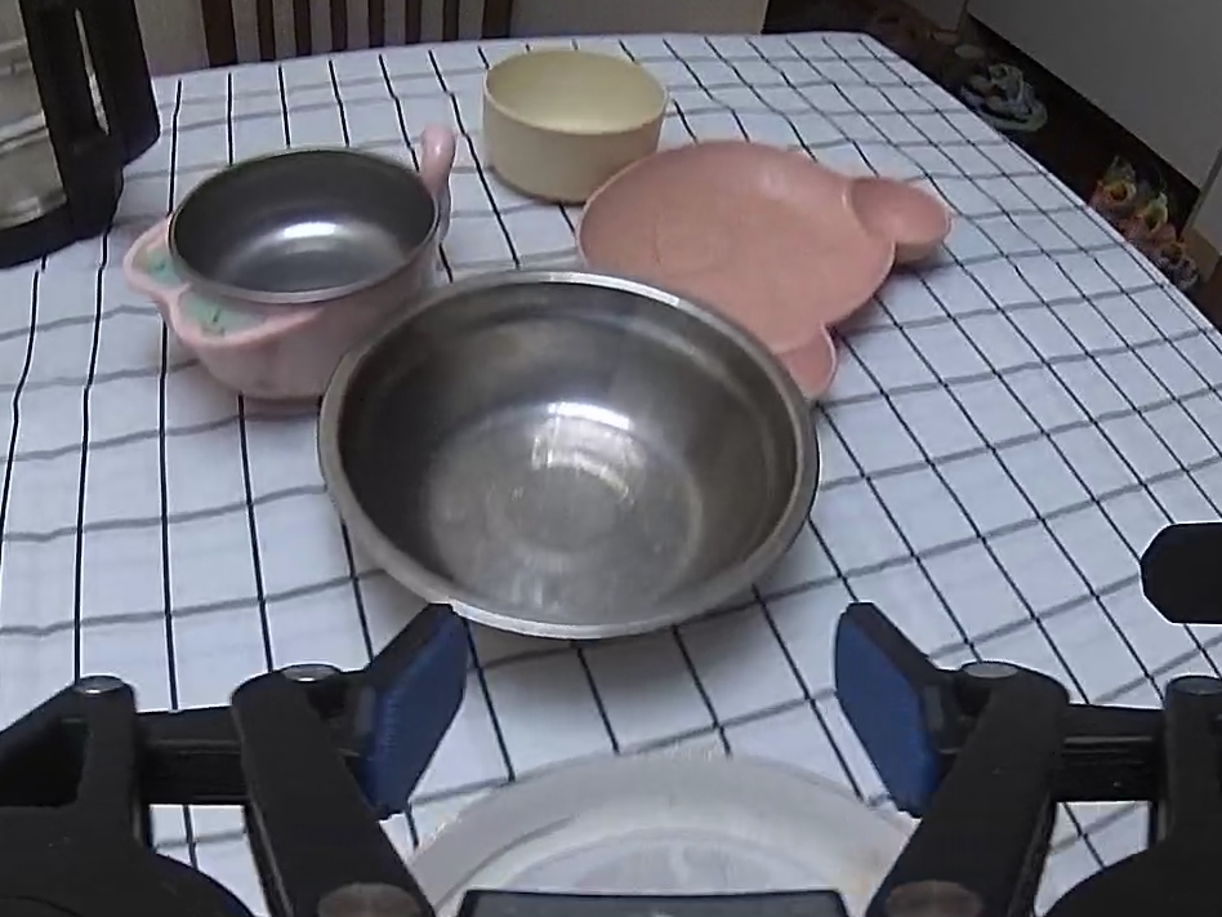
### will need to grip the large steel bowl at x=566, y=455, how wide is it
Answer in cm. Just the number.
18.5

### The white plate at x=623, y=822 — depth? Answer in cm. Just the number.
28.3

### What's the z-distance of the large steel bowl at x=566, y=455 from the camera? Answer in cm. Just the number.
42.0

